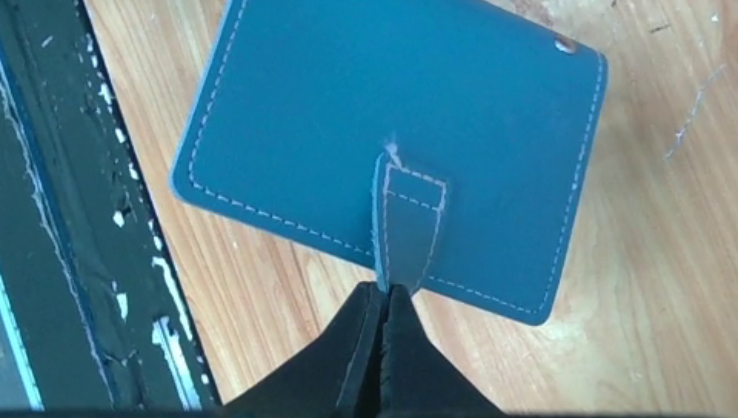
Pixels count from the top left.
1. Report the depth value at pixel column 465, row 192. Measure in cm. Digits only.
16.1
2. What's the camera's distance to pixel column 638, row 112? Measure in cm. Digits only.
22.6
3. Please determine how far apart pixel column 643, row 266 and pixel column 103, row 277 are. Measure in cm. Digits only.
26.6
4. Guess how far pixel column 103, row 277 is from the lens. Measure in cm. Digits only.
35.2
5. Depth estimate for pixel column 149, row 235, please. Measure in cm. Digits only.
33.6
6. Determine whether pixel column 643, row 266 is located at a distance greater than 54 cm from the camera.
No.
